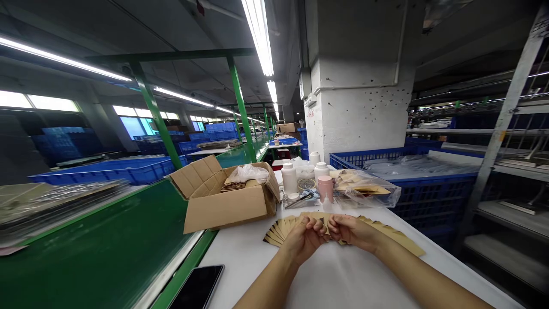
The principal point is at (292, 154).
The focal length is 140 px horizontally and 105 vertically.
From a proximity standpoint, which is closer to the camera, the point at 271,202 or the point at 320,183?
the point at 271,202

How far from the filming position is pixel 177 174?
0.42 m

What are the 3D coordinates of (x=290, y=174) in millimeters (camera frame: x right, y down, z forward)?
(-7, 123, 628)

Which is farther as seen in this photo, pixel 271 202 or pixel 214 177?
pixel 214 177

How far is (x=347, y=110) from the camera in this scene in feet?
3.59

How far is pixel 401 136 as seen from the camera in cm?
120.9

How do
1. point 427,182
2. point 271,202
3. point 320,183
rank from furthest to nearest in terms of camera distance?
point 427,182
point 320,183
point 271,202

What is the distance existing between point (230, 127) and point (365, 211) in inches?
120.05

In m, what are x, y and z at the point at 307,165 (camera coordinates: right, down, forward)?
(0.079, 0.082, 0.714)

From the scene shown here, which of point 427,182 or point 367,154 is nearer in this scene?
point 427,182

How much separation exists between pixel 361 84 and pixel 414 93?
173.7 cm

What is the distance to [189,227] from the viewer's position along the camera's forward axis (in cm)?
35.7

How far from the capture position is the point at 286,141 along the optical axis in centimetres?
257.8

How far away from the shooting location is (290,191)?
64.4cm

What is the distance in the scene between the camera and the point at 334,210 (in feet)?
1.71

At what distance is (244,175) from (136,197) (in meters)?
0.97

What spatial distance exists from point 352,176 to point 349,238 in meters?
0.34

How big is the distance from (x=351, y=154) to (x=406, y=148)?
0.55 metres

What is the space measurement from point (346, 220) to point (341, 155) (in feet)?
3.10

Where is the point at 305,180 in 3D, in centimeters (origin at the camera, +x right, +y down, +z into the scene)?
(6.6, 18.1, 69.8)

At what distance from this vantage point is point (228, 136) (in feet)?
9.90

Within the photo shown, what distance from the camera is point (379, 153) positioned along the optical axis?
48.12 inches

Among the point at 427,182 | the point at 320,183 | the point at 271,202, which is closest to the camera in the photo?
the point at 271,202
